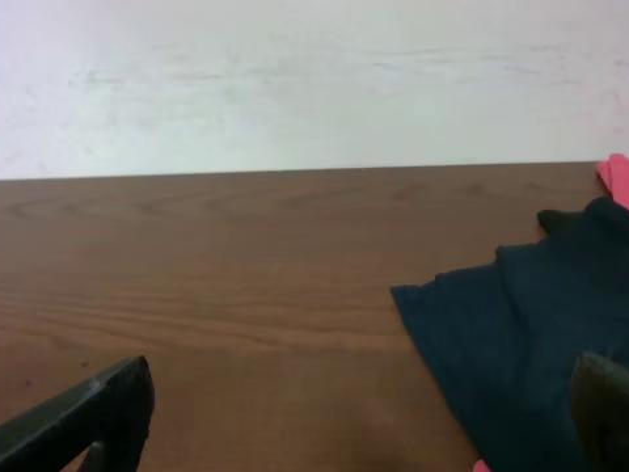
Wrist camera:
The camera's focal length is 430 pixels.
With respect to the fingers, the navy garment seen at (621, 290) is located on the right.
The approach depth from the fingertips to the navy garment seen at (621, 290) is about 21.9 centimeters.
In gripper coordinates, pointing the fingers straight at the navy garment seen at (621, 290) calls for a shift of 21.0 centimeters to the right and 11.0 centimeters down.
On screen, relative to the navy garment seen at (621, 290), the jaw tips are lower.
